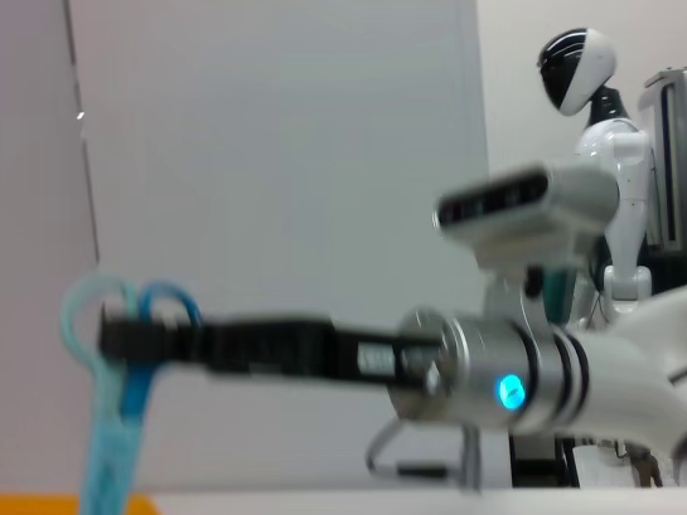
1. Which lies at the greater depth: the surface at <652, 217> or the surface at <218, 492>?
the surface at <652, 217>
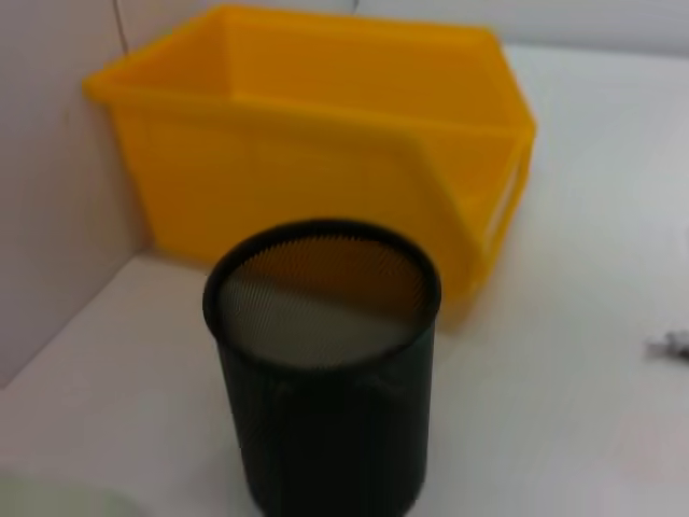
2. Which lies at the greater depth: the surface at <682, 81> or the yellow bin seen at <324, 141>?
the surface at <682, 81>
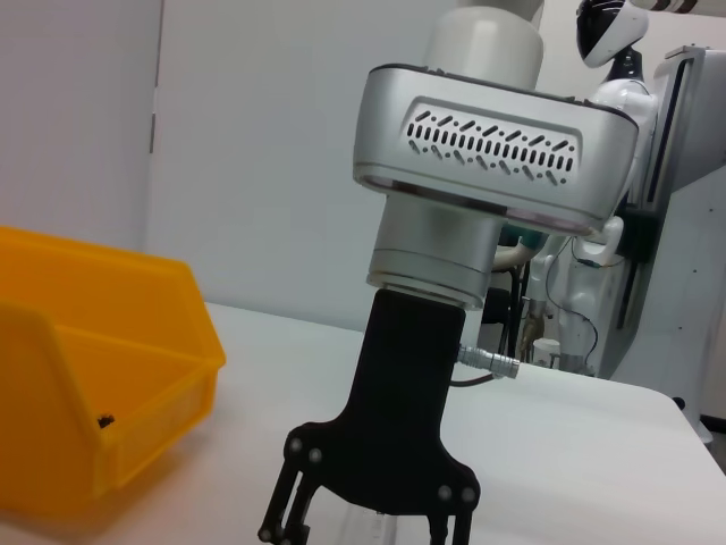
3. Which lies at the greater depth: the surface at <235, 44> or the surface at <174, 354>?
the surface at <235, 44>
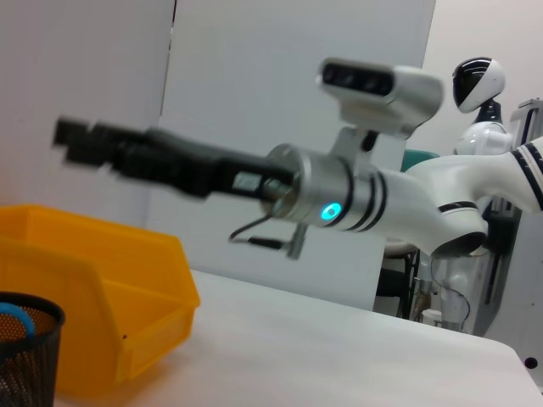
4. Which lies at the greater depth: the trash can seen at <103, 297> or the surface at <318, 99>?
the surface at <318, 99>
